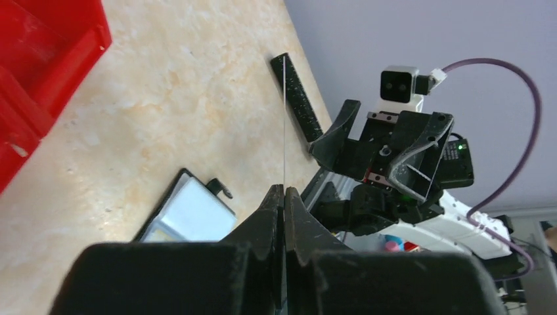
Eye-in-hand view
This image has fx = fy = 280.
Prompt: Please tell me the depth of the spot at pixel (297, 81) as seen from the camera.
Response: 22.3 in

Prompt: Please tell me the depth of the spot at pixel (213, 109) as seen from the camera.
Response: 16.4 in

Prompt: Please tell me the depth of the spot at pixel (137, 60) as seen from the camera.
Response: 13.0 in

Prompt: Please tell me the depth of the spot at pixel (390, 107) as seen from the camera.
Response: 14.8 in

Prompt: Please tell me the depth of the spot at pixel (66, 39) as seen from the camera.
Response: 10.5 in

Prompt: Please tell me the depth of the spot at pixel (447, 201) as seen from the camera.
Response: 18.1 in

